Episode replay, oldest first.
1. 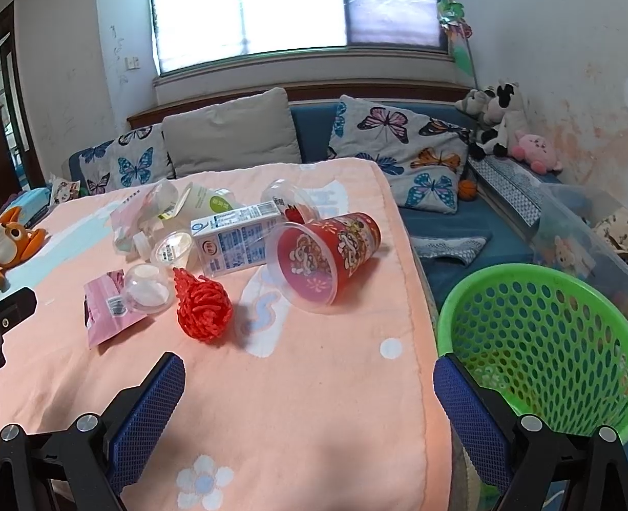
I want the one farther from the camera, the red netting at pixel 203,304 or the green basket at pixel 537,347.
the green basket
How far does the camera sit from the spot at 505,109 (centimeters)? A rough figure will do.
~104 cm
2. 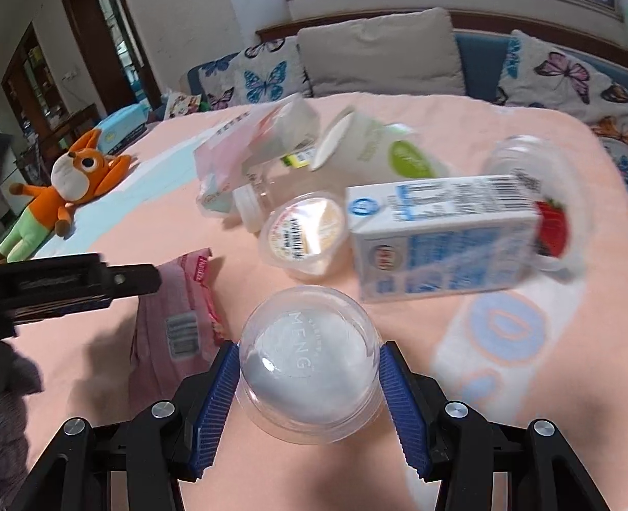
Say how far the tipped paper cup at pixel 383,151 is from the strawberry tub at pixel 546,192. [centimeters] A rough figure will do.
~10 cm
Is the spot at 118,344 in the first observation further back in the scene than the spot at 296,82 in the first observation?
nope
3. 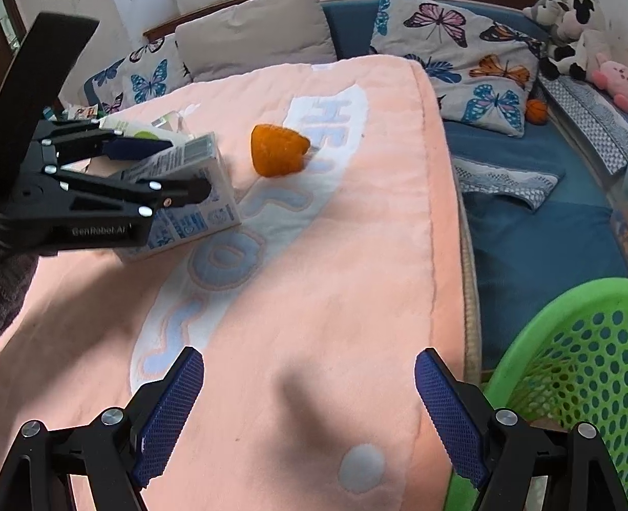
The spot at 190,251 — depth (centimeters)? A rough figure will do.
~23 cm
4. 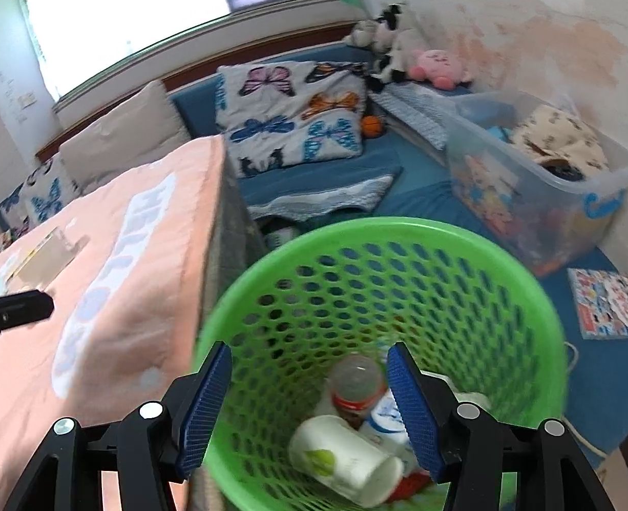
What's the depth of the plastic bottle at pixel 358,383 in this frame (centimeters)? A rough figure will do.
~31 cm
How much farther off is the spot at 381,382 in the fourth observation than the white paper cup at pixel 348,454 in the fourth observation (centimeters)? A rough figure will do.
~9 cm
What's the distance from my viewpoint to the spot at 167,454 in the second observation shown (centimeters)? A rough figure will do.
~6 cm
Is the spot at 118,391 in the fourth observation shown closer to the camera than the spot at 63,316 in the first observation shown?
yep
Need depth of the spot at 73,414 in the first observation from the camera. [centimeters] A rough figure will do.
~21 cm
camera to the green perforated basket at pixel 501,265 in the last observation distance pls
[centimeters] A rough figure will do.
~22 cm
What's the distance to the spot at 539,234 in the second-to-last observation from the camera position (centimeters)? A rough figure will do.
~53 cm
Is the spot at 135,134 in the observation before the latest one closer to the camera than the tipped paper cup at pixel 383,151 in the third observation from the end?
nope
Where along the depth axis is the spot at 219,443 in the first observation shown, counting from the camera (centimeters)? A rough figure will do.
~20 cm
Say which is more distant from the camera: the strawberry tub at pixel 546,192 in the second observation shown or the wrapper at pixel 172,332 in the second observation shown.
the wrapper
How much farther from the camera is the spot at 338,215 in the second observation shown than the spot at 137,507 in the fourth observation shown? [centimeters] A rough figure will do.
17 cm
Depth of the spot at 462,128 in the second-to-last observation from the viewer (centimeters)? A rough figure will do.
~80 cm
